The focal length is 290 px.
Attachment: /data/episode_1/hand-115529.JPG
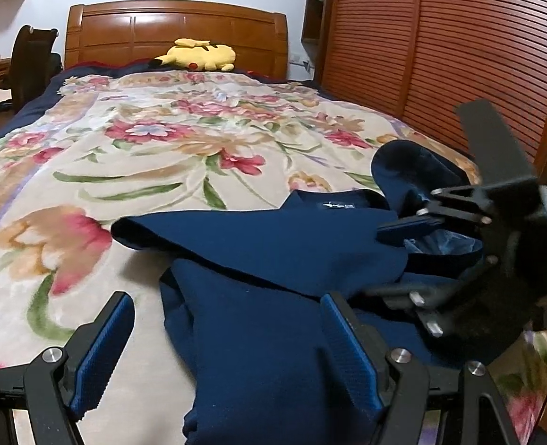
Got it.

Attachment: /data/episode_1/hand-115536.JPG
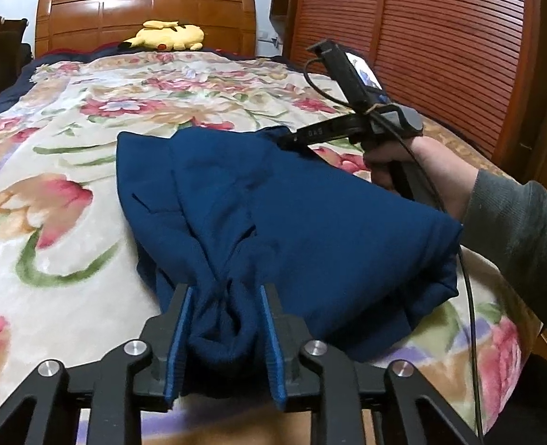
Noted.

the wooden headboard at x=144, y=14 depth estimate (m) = 1.316
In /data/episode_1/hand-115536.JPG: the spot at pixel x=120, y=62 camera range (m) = 1.100
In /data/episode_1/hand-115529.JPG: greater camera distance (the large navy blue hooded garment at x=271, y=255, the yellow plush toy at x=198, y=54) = yellow plush toy
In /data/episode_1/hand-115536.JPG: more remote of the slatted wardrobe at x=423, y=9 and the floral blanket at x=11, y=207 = slatted wardrobe
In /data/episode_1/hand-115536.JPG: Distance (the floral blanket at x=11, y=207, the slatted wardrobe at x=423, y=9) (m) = 1.420
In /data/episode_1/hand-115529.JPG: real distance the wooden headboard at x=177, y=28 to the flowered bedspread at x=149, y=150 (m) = 1.470
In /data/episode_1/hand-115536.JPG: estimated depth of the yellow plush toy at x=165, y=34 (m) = 1.308
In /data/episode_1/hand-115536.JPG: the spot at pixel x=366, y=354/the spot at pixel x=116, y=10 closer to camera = spot at pixel x=366, y=354
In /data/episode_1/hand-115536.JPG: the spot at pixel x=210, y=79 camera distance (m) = 0.954
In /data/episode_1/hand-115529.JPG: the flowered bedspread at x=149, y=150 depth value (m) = 0.481
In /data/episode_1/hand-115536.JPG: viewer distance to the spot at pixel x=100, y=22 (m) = 1.196
